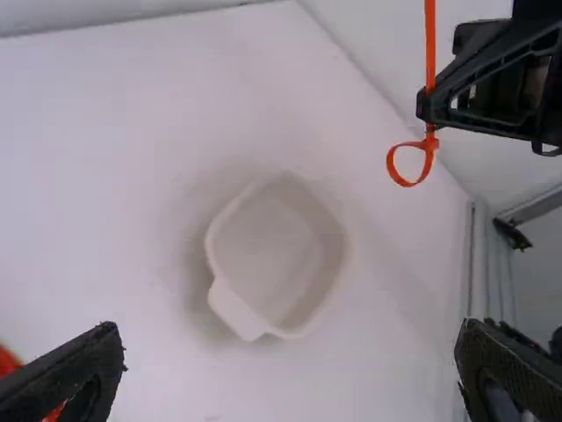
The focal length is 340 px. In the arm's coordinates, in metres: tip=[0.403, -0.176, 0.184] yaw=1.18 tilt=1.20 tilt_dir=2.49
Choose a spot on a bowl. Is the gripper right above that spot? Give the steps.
Bowl: at (208, 255)
Where the gripper would land: below the picture
Offset right in the picture ~ 0.029 m
Offset up in the picture ~ 0.126 m
Picture right, in the arm's axes = (cos(yaw), sin(yaw)) = (cos(1.18), sin(1.18)) = (0.381, 0.925)
Picture up, in the arm's axes = (-sin(yaw), cos(yaw)) = (-0.925, 0.381)
Move = offset right * picture right + offset up * picture up = 0.029 * (0.381, 0.925) + 0.126 * (-0.925, 0.381) = (-0.106, 0.075) m
New position = tip + move = (0.403, -0.176) + (-0.106, 0.075) = (0.297, -0.101) m
Length of the move = sqrt((-0.106)**2 + 0.075**2) = 0.130 m
Lined up (within 0.02 m)? 0.130 >= 0.02, so no
